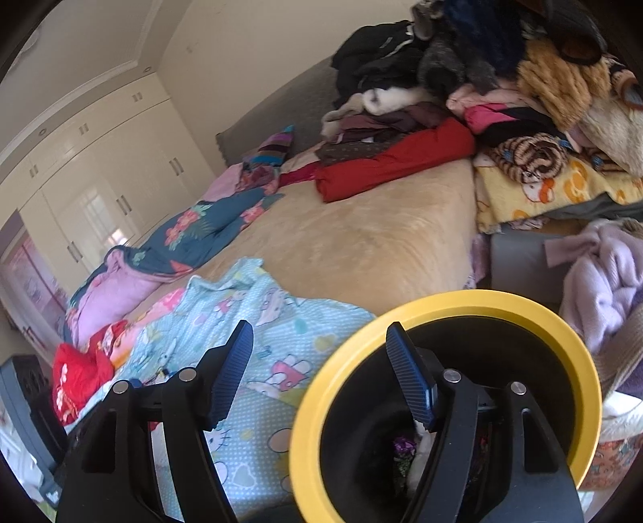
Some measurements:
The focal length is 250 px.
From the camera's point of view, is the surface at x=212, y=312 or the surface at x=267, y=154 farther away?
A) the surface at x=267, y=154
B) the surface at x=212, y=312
A)

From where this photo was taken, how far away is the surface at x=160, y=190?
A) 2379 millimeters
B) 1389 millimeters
A)

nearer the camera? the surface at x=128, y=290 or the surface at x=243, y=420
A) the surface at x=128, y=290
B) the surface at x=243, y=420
B)

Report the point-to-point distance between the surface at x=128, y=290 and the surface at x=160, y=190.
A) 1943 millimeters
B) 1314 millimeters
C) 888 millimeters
A)

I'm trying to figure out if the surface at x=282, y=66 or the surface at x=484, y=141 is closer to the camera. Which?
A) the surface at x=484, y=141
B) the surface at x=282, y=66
A)

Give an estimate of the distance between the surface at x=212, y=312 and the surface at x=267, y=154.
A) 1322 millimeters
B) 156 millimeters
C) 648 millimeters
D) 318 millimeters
A)

